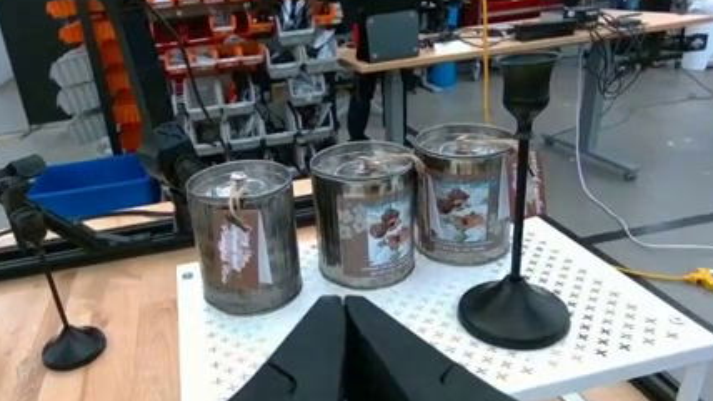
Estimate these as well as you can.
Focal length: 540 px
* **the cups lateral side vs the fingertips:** Right
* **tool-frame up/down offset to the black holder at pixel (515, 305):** 11.1 cm down
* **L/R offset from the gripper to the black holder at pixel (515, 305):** 13.3 cm to the right
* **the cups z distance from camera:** 37.9 cm
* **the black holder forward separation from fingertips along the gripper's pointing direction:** 20.5 cm
